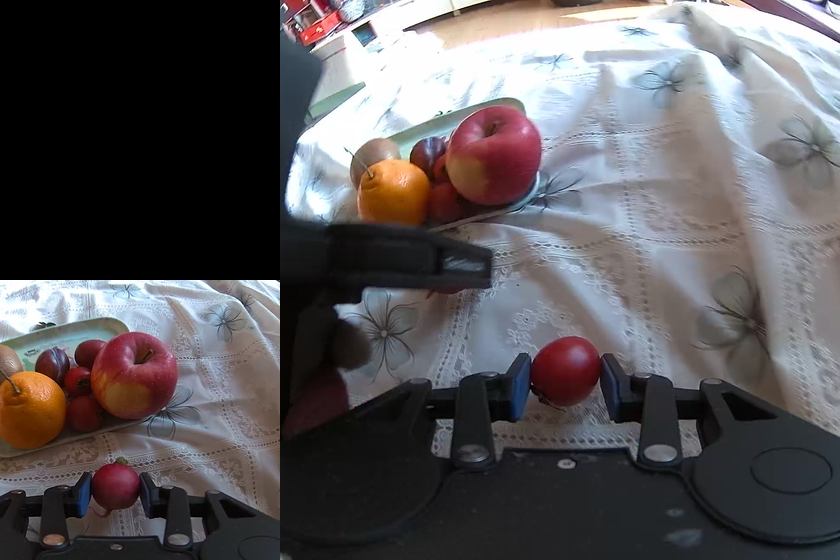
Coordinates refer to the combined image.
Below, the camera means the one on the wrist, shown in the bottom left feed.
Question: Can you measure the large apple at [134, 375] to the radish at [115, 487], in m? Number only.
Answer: 0.082

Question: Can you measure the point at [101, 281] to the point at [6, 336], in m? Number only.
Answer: 0.220

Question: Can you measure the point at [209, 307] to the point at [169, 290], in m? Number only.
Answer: 0.095

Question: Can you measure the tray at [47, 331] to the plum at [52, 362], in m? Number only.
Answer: 0.073

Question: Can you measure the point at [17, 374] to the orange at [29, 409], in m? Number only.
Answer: 0.034

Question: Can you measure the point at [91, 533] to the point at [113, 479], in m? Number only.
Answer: 0.064

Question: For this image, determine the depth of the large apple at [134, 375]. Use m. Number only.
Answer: 0.157

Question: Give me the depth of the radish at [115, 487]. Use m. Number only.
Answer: 0.128

